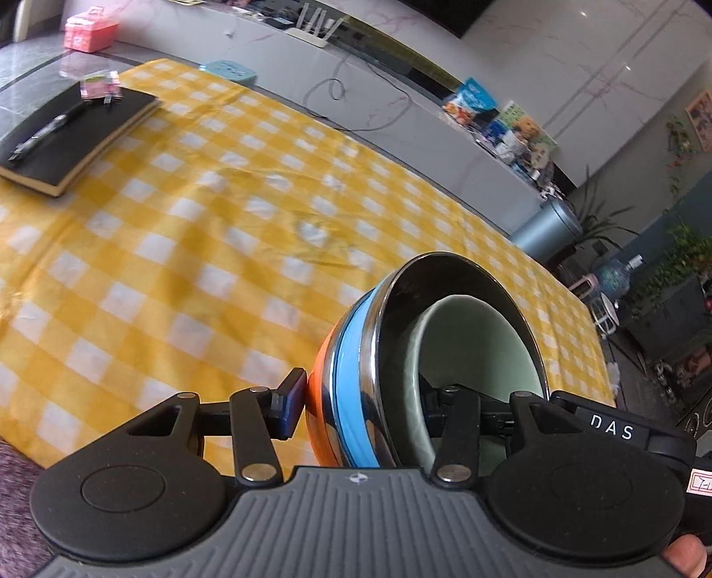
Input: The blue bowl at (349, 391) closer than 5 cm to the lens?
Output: no
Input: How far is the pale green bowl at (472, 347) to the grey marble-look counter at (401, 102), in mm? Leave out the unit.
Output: 1452
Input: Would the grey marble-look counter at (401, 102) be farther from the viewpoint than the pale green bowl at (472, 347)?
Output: yes
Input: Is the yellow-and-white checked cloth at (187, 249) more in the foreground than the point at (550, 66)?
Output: yes
